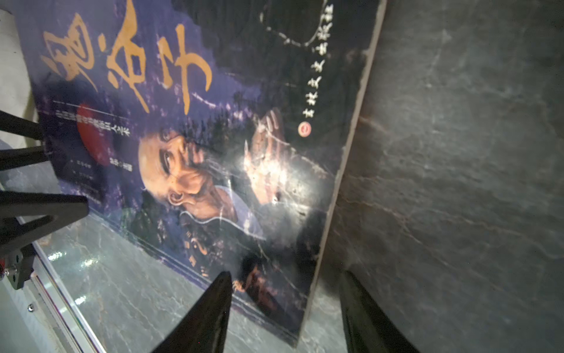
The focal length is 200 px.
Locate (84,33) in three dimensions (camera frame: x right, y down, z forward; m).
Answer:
(-0.115, -0.073, 0.114)

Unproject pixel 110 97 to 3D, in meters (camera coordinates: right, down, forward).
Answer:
(-0.105, -0.041, 0.119)

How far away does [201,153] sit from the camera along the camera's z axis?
0.101 meters

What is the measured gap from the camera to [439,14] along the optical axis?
0.241ft

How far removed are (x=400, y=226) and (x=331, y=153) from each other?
4.3cm

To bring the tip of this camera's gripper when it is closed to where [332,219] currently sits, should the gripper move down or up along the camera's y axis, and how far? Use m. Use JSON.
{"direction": "up", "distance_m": 0.028}

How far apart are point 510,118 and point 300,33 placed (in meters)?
0.080

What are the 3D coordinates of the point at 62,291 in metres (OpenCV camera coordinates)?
(-0.250, 0.127, 0.222)

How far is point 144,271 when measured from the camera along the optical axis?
0.521ft

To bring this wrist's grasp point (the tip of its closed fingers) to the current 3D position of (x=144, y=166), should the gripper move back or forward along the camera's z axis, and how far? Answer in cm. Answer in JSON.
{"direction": "forward", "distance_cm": 2.5}

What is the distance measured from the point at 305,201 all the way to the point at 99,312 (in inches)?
9.75

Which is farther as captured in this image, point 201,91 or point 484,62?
point 201,91

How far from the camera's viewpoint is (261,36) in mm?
79

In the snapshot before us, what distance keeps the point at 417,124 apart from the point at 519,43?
0.037 metres

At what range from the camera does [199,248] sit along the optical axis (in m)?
0.113

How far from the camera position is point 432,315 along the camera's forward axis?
0.084 meters

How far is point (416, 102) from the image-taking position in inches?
3.11

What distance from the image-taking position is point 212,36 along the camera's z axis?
0.086 m

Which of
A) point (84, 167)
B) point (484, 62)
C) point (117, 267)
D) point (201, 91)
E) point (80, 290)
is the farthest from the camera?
point (80, 290)

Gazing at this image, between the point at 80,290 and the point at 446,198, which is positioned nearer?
the point at 446,198

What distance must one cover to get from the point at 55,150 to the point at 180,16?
0.150 meters

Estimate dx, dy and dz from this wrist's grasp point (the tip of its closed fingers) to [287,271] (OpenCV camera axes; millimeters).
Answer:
(2, -5, 2)

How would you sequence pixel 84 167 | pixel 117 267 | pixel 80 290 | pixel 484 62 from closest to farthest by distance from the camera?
1. pixel 484 62
2. pixel 84 167
3. pixel 117 267
4. pixel 80 290

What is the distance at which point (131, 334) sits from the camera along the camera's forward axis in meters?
0.175

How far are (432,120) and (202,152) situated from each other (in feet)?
0.336

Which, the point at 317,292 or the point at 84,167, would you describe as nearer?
the point at 317,292

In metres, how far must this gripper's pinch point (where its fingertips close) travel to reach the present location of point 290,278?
0.004
